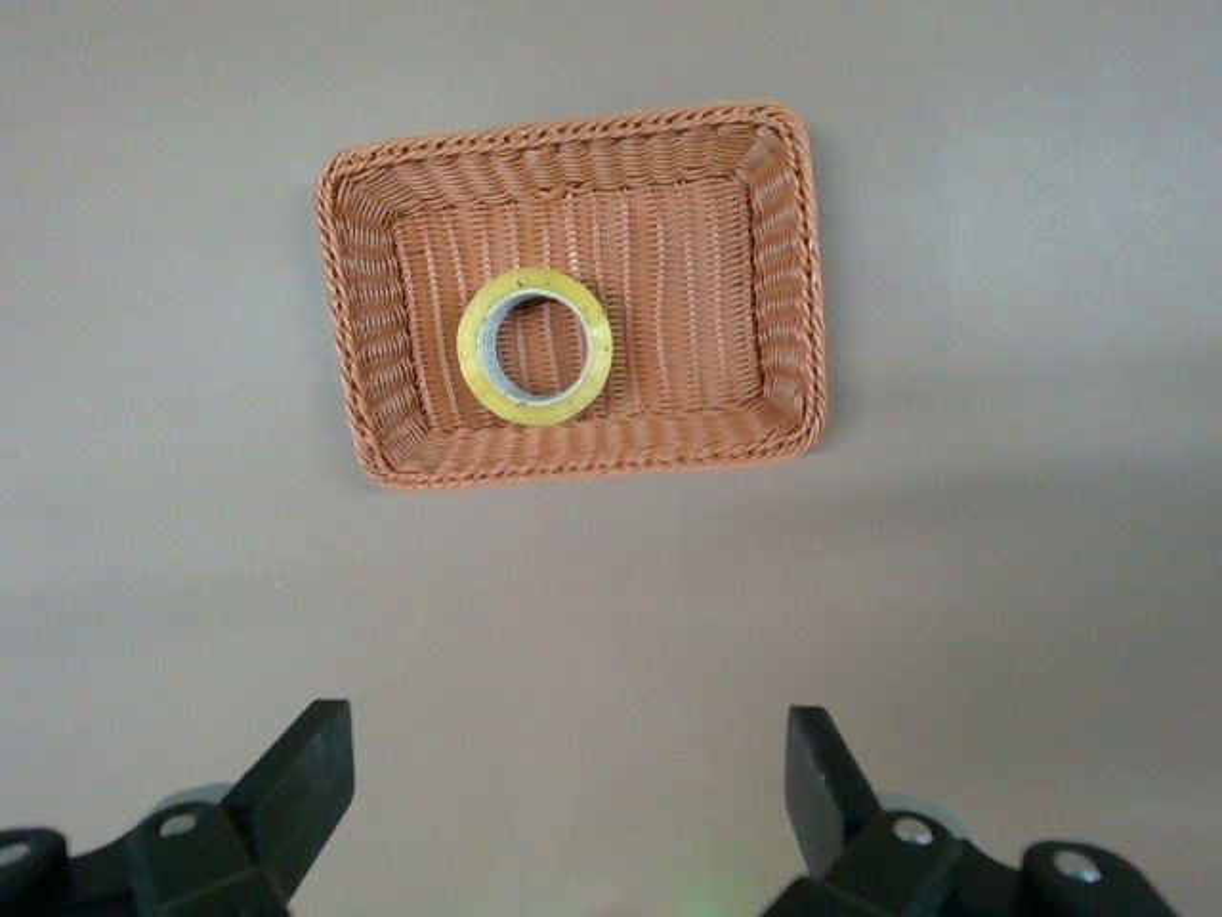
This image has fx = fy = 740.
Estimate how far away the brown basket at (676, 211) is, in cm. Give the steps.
Physical span ≈ 34.1 cm
Edges: (335, 325), (817, 275)
Apparent span = √((817 − 335)² + (325 − 275)²) = 485 px
Distance = focal length × physical span / apparent span = 740 × 34.1 / 485 = 52.0 cm
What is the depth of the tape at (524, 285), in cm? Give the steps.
Physical span ≈ 11.3 cm
Edges: (534, 268), (534, 425)
Apparent span = 425 − 268 = 157 px
Distance = focal length × physical span / apparent span = 740 × 11.3 / 157 = 53.3 cm
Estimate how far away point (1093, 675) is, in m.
0.612
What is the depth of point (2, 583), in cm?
64.1
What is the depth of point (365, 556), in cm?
62.3
